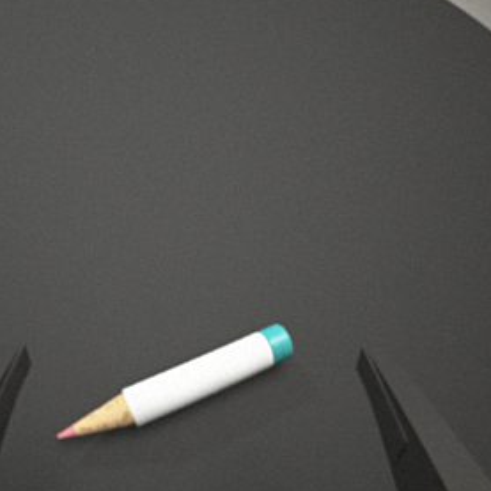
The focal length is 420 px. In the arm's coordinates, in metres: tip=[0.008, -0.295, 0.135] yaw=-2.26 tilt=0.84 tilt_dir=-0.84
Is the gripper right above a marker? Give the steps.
Marker: at (188, 381)
Spot straight below the gripper: (165, 379)
Offset right in the image ≈ 0.010 m
Offset up in the image ≈ -0.001 m
Image right, in the arm's axes = (cos(yaw), sin(yaw)) = (cos(-2.26), sin(-2.26)) = (-0.636, -0.772)
Image up, in the arm's axes = (-sin(yaw), cos(yaw)) = (0.772, -0.636)
Move = offset right · image right + offset up · image up = 0.010 · (-0.636, -0.772) + (-0.001) · (0.772, -0.636) = (-0.007, -0.007) m
Goal = tip + move = (0.008, -0.295) + (-0.007, -0.007) = (0.001, -0.302) m
Length of the move = √((-0.007)² + (-0.007)²) = 0.010 m
Lined up (within 0.02 m)? 0.010 < 0.02, so yes
